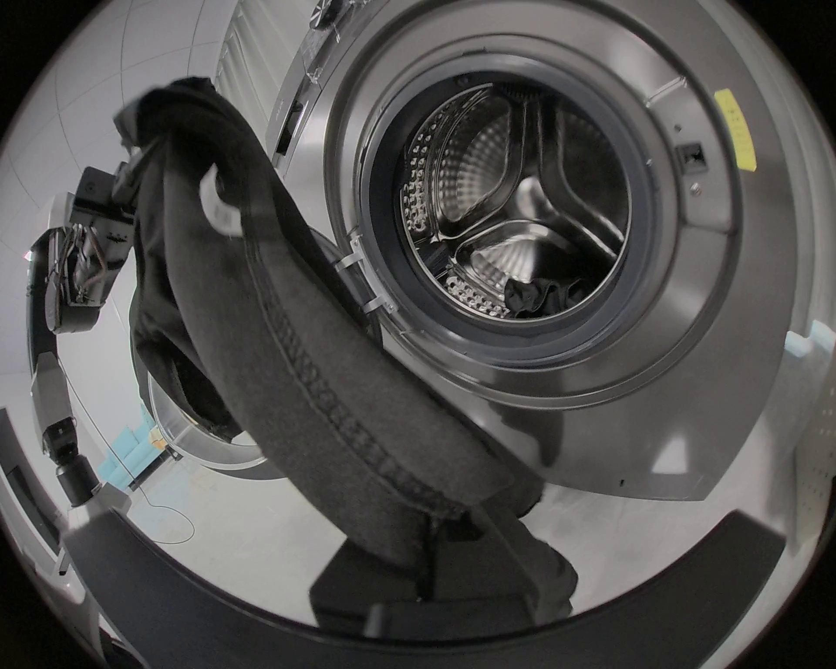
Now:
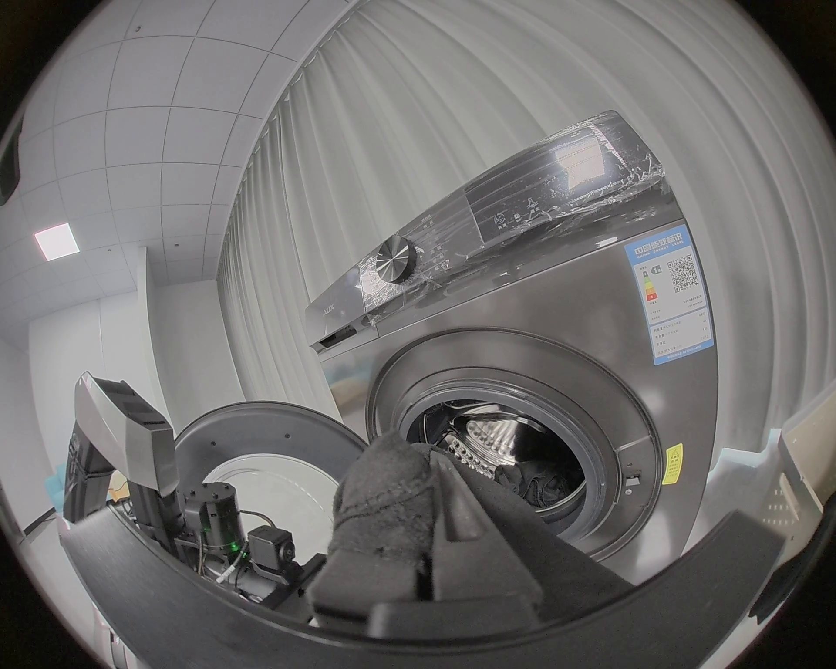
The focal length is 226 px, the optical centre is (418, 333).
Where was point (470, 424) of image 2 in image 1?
[474, 254]
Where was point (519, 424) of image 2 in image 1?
[530, 240]
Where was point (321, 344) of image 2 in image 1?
[278, 152]
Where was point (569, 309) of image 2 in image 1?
out of view
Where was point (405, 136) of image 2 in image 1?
out of view
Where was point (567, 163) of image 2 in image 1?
out of view
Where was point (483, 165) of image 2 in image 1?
out of view
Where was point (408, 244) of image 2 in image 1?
out of view
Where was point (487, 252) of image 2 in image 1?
out of view
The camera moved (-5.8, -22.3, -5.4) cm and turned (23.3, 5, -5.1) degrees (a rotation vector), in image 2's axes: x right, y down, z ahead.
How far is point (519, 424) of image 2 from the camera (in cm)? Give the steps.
Same point in image 1: (530, 240)
Lens distortion: too large to triangulate
Estimated depth ~ 53.3 cm
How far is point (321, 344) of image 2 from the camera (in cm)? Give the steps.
Same point in image 1: (278, 152)
Lens distortion: too large to triangulate
Estimated depth ~ 42.5 cm
